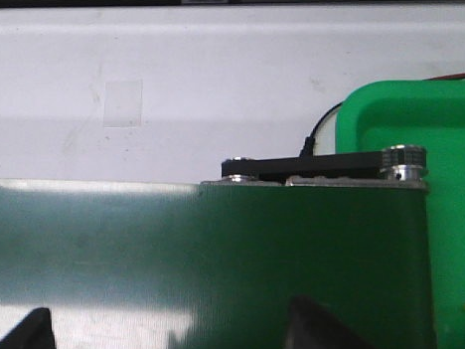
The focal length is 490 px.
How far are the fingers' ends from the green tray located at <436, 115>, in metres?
0.297 m
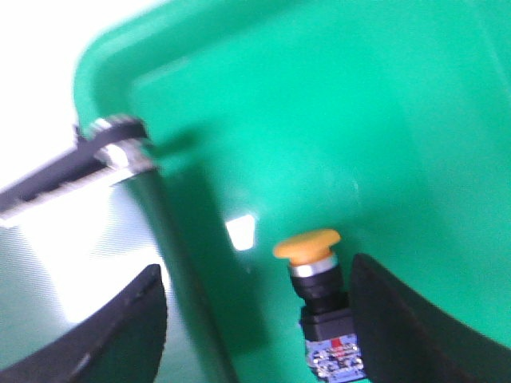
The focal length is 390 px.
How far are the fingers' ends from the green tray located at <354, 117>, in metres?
0.152 m
